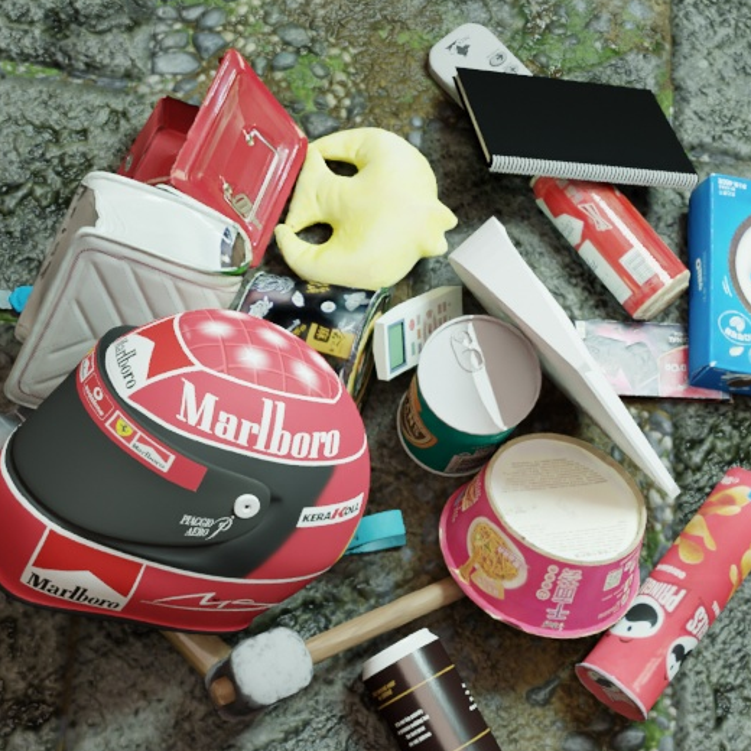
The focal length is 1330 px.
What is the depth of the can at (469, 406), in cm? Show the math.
Edges: (517, 329), (407, 455)
Real size parallel to the image plane: about 14.1 cm
Size in pixels = sqrt((517 - 407)^2 + (455 - 329)^2) = 167 px
Depth = focal length * real size / size in pixels = 1330 * 14.1 / 167 = 112.3 cm
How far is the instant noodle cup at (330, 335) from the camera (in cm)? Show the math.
Edges: (233, 308), (369, 343)
Real size parallel to the image plane: about 11.9 cm
Size in pixels = sqrt((369 - 233)^2 + (343 - 308)^2) = 140 px
Depth = focal length * real size / size in pixels = 1330 * 11.9 / 140 = 113.0 cm
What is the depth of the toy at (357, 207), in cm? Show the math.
Edges: (277, 226), (456, 226)
Real size parallel to the image plane: about 16.2 cm
Size in pixels = 456 - 277 = 179 px
Depth = focal length * real size / size in pixels = 1330 * 16.2 / 179 = 120.4 cm
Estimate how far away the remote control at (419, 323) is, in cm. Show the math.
Edges: (461, 286), (377, 377)
Real size parallel to the image plane: about 10.8 cm
Size in pixels = sqrt((461 - 377)^2 + (377 - 286)^2) = 124 px
Depth = focal length * real size / size in pixels = 1330 * 10.8 / 124 = 115.8 cm
